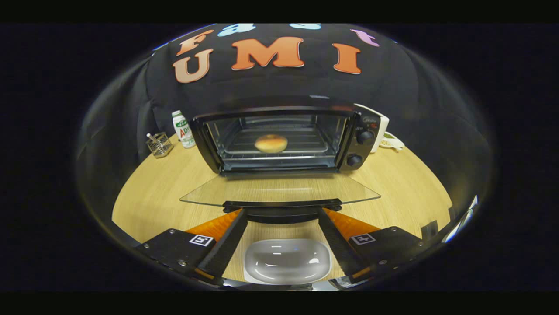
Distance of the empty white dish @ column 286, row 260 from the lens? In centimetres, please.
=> roughly 18.2 centimetres
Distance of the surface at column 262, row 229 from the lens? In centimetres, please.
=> roughly 24.5 centimetres
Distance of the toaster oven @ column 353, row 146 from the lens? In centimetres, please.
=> roughly 26.9 centimetres
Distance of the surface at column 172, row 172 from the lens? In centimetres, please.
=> roughly 38.1 centimetres
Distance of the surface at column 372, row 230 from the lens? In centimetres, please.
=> roughly 8.7 centimetres
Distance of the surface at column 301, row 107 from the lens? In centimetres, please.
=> roughly 23.4 centimetres
